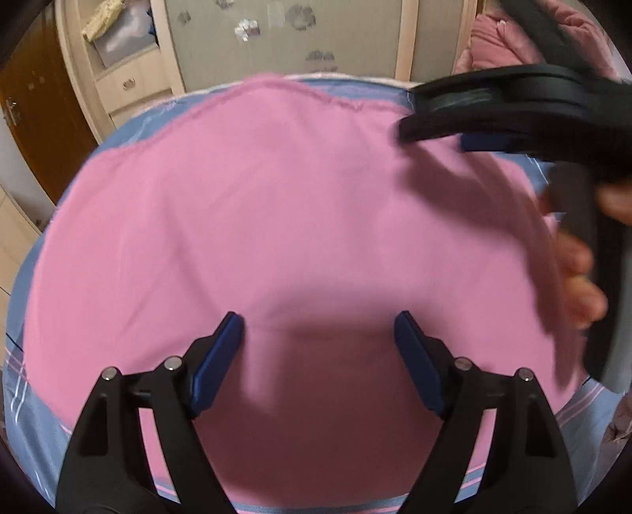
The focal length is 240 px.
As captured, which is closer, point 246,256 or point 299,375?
point 299,375

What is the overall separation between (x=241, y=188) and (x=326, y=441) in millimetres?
152

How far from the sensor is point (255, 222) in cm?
13.9

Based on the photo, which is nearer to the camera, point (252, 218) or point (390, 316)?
point (390, 316)

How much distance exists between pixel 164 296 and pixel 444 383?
14.3 cm

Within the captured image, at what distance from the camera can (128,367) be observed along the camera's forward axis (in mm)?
99

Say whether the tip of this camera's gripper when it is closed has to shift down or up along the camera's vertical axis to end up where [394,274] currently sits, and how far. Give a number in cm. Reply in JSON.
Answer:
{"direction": "up", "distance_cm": 2.3}

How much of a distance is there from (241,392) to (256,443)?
2.8 cm

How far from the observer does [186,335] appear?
0.112 metres

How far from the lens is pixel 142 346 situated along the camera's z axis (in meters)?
0.106

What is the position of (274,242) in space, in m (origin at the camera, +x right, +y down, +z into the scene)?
(-0.023, -0.006, 0.135)

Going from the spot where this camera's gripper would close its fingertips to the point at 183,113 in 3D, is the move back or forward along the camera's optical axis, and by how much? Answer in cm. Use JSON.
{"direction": "forward", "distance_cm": 28.8}

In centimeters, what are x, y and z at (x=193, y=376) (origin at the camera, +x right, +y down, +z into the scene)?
(-4.1, 4.2, 6.7)

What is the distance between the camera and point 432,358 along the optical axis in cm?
7.6

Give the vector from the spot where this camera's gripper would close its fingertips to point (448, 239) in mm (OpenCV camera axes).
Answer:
(85, -43, 7)

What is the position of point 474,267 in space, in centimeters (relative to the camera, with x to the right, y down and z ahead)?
(10.0, 0.9, 12.9)

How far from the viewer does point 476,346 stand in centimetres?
10.9

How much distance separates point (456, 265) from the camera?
0.130 meters

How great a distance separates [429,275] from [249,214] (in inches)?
4.38

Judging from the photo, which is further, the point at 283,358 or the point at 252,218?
the point at 252,218

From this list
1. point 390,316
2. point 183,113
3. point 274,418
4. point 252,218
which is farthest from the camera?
point 183,113

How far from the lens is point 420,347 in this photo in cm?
8.5

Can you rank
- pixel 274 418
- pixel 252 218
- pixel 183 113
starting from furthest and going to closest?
pixel 183 113, pixel 252 218, pixel 274 418

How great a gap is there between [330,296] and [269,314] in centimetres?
3.2

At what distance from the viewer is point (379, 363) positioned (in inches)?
4.27

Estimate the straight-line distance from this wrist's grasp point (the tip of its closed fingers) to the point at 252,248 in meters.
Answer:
0.051

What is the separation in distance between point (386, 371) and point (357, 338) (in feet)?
0.076
